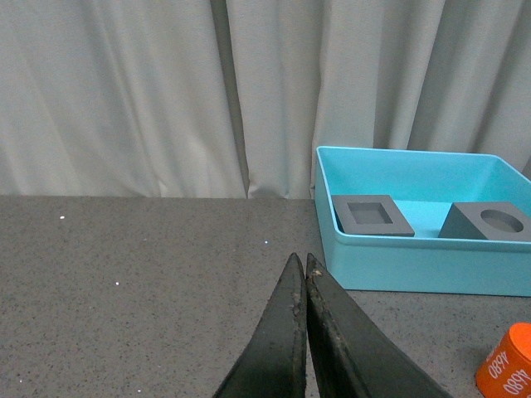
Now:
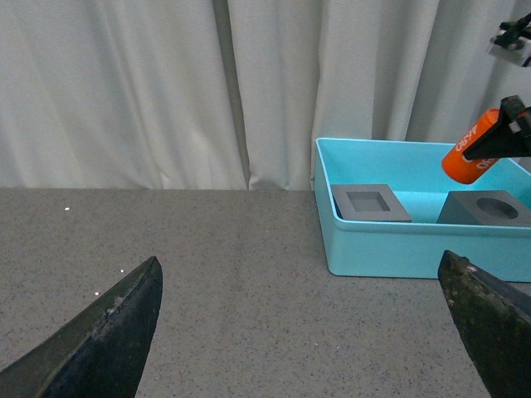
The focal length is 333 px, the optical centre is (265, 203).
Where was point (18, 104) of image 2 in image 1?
[13, 111]
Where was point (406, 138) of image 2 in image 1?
[408, 146]
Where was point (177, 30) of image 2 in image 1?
[176, 36]
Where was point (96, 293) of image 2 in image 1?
[90, 307]
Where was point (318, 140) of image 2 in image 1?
[318, 148]
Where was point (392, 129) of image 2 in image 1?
[394, 138]
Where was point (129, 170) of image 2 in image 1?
[126, 178]
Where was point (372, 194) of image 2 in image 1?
[374, 205]
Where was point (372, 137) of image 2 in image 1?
[374, 145]
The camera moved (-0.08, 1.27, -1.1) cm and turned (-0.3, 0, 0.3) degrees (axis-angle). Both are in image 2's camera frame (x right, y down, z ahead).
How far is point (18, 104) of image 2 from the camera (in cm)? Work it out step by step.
Same point in image 1: (13, 111)
Lens distortion: small
Without the rotation = (13, 111) rotated by (0.3, 0, -0.3) degrees = (12, 110)
Parallax in x = 12 - 18 = -6 px, too small to triangulate
Estimated depth ≈ 52.7 cm
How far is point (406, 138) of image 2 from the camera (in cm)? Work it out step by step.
Same point in image 1: (408, 146)
Lens distortion: small
Without the rotation = (408, 146) rotated by (0.3, 0, -0.3) degrees = (408, 143)
Parallax in y = 143 - 138 = 5 px, too small to triangulate
Estimated depth ≈ 60.8 cm
